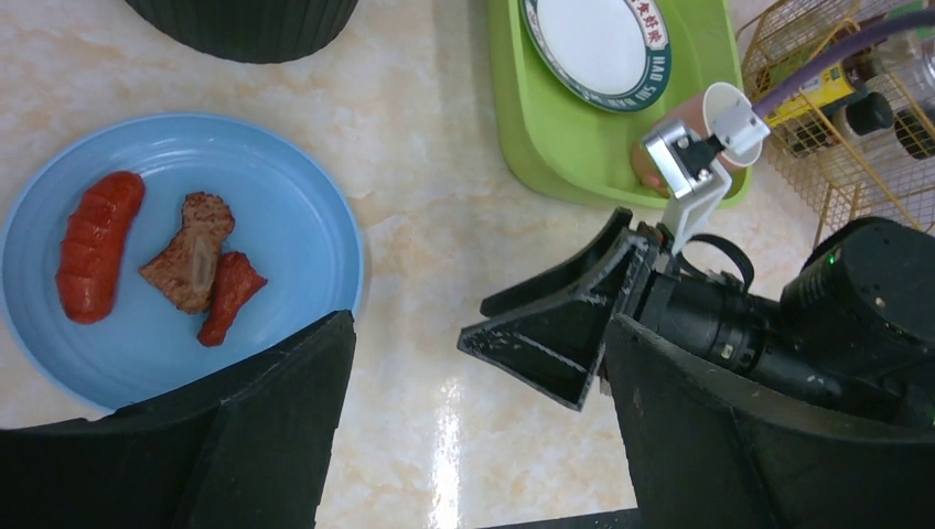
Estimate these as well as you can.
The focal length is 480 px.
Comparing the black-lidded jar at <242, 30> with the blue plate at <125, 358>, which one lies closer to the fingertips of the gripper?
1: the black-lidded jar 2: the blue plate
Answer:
2
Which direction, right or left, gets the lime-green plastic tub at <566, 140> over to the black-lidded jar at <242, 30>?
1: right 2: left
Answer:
2
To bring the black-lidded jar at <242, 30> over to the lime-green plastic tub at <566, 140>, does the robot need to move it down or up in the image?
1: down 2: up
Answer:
1
